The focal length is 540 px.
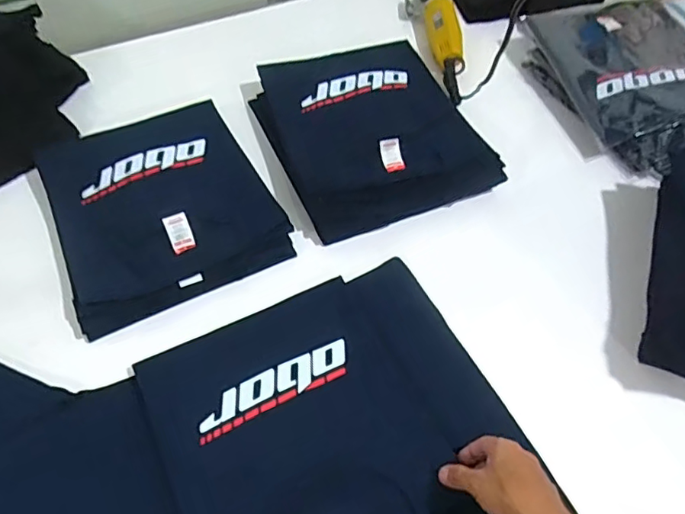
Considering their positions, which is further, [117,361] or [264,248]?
[264,248]

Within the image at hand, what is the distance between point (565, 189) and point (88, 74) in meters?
0.86

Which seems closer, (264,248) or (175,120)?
(264,248)

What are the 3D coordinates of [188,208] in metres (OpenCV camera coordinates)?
(-0.219, -0.069, 0.771)

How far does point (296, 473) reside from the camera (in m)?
0.62

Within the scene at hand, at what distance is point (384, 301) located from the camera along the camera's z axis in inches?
29.06

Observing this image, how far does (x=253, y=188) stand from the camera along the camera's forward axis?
0.81 m

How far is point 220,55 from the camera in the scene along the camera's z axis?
106.2 cm

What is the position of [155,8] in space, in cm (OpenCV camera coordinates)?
(-42.9, -57.0, 124.8)

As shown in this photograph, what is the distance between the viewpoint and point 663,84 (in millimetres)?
941

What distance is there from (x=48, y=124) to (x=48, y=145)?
0.05m

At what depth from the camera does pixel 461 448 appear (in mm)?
623

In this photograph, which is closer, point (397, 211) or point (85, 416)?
point (85, 416)

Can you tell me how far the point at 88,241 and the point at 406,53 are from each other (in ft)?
2.03

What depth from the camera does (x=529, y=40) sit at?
103.8 centimetres

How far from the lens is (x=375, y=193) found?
850mm

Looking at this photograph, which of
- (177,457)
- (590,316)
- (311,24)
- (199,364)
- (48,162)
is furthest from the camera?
(311,24)

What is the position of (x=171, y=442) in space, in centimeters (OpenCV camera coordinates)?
(-19.6, 21.2, 62.3)

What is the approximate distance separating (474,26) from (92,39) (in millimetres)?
822

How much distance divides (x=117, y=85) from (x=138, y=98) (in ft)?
0.18

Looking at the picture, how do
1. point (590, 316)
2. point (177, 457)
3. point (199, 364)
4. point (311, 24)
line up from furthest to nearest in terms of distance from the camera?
point (311, 24)
point (590, 316)
point (199, 364)
point (177, 457)

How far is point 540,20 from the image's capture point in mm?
1021

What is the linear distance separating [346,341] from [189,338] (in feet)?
0.66
